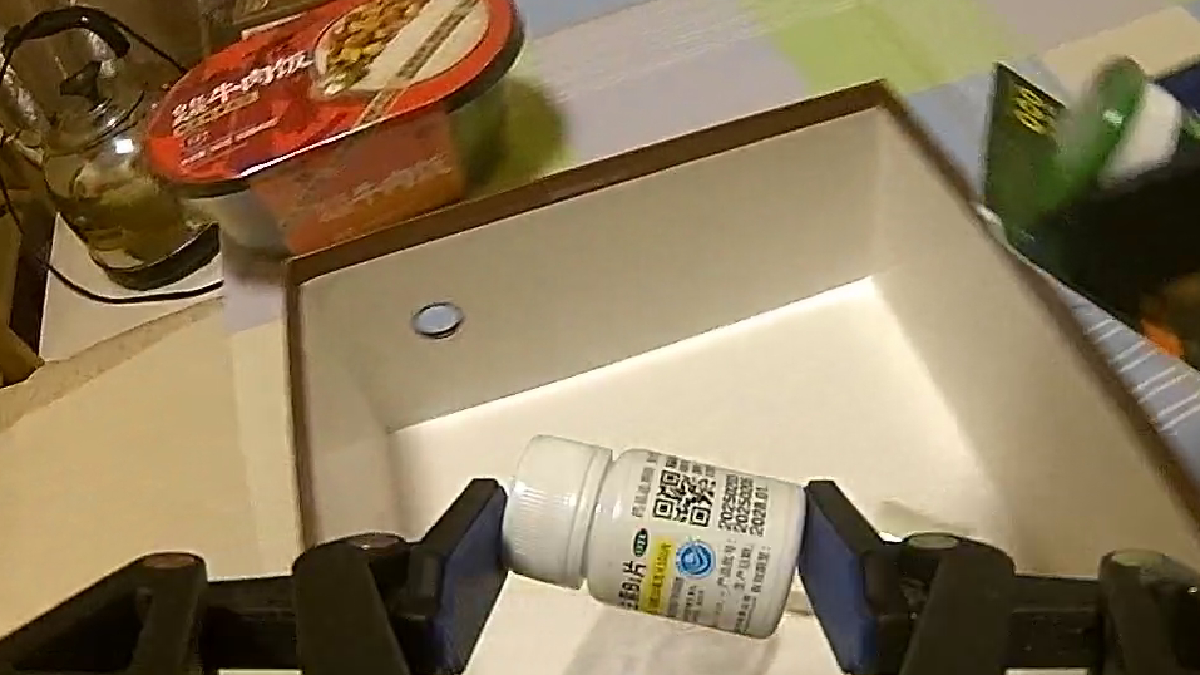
Input: is the white pill bottle more than 0.05 m across
Write 1 for yes and 0 for no.
Output: 0
Input: In the image, should the red-lidded instant meal bowl at (345, 119) move up or down to reach the white pill bottle?
Output: down
Input: To end up at the red-lidded instant meal bowl at (345, 119), does the white pill bottle have to move farther from the camera or closer to it?
Output: farther
Input: Which is it in the photo: is the red-lidded instant meal bowl at (345, 119) to the left or to the right of the white pill bottle?
Output: left
